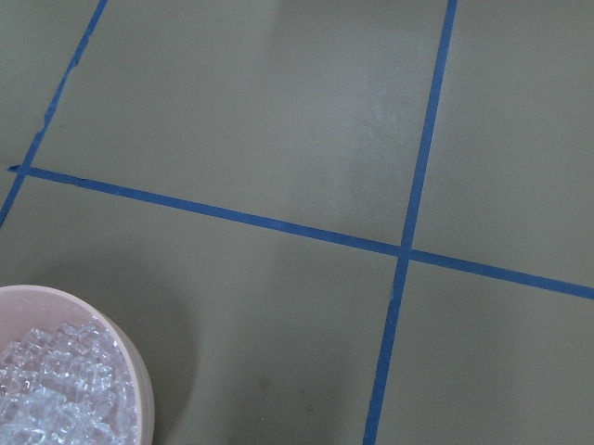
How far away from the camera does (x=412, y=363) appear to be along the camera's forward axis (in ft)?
1.20

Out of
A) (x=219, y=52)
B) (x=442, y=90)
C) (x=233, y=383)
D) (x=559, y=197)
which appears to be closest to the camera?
(x=233, y=383)

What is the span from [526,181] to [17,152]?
1.722ft

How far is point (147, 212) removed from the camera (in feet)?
1.41

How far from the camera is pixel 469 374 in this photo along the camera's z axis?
36.0cm

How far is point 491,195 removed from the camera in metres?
0.41

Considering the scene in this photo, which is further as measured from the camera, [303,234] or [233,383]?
[303,234]

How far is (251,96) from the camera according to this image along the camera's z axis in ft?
1.51

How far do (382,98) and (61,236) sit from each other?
35.5 cm

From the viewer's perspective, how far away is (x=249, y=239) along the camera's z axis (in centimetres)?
41.1

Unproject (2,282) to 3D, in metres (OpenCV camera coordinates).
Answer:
(-0.290, 0.060, 0.419)

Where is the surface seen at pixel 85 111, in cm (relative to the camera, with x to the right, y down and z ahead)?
(-23.3, -12.0, 47.1)

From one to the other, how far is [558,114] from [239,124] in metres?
0.32

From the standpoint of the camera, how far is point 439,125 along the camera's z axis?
431mm

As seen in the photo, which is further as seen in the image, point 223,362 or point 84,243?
point 84,243

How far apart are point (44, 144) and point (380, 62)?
1.222 feet

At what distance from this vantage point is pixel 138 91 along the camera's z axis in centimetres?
47.3

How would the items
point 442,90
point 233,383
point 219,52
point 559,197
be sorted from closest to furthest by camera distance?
point 233,383 < point 559,197 < point 442,90 < point 219,52

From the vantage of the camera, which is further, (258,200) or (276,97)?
(276,97)

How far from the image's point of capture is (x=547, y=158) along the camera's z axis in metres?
0.41

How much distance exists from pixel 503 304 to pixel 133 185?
0.37 meters

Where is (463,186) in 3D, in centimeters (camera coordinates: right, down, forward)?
(15.8, -3.3, 41.0)

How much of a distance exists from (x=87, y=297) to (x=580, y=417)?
441 mm
